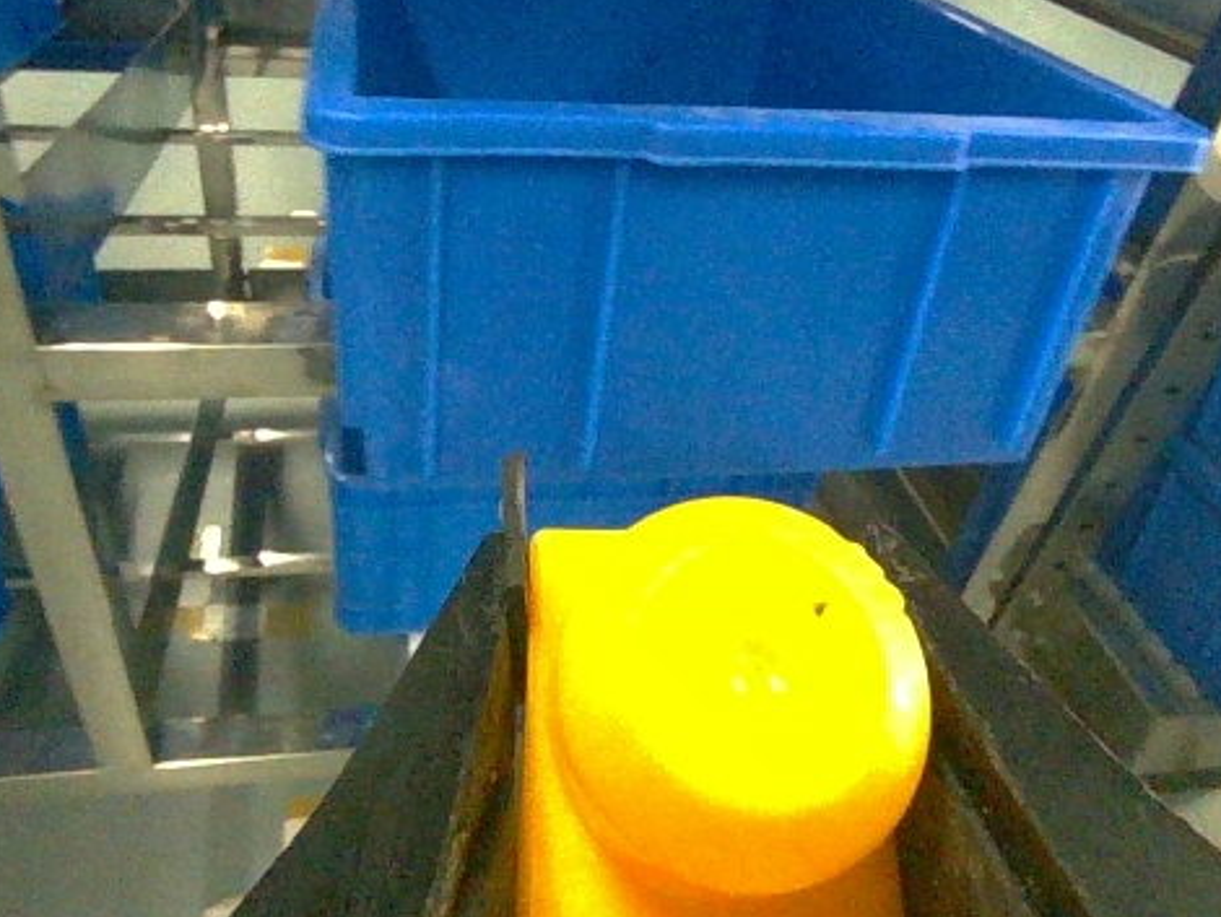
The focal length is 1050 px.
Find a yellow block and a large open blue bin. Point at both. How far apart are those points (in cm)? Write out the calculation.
Yellow block: pixel (733, 720), depth ≈ 6.7 cm
Large open blue bin: pixel (746, 250), depth ≈ 40.8 cm
Offset in the image plane ≈ 8.0 cm
Depth offset = 40.8 - 6.7 = 34.1 cm
Total distance = sqrt(offset in the image plane^2 + depth offset^2) = sqrt(8.0^2 + 34.1^2) = 35.0 cm
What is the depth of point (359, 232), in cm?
38.3
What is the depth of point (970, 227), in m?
0.422
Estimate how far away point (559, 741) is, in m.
0.073
